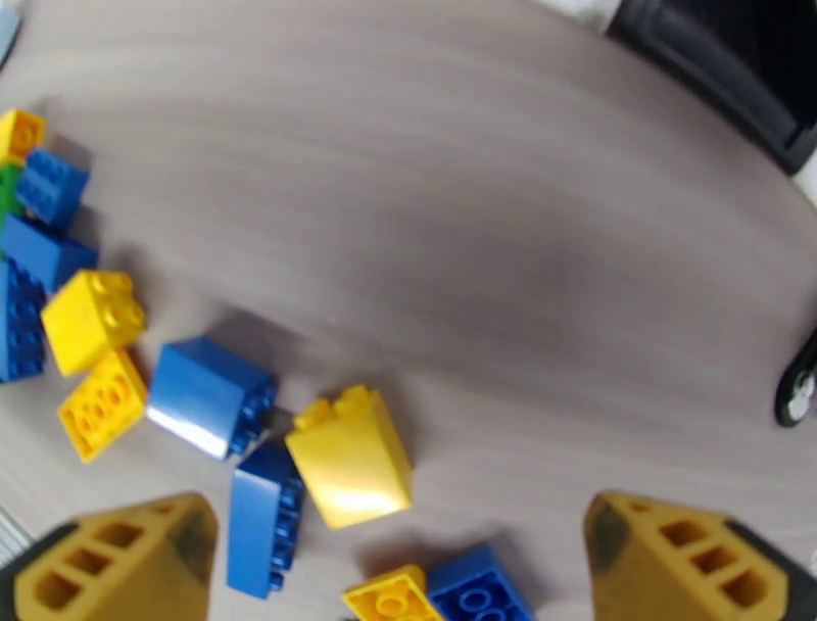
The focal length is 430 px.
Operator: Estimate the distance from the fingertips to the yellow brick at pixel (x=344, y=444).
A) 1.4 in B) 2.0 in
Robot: B
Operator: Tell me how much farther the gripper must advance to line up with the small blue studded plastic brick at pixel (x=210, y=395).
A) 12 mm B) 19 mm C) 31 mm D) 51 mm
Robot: D
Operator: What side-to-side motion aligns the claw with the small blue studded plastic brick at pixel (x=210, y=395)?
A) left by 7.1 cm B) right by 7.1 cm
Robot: A
